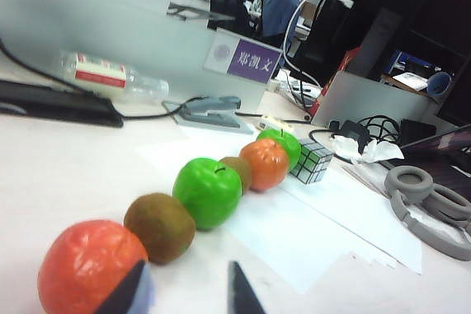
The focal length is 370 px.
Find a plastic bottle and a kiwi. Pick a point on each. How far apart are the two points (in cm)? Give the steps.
Plastic bottle: at (112, 79), depth ≈ 63.5 cm
Kiwi: at (157, 218), depth ≈ 35.3 cm
Offset in the image plane ≈ 20.4 cm
Depth offset = 63.5 − 35.3 = 28.2 cm
Straight-line distance = √(offset in the image plane² + depth offset²) = √(20.4² + 28.2²) = 34.8 cm
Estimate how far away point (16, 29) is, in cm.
59.2
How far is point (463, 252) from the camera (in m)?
0.62
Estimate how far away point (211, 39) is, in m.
0.75
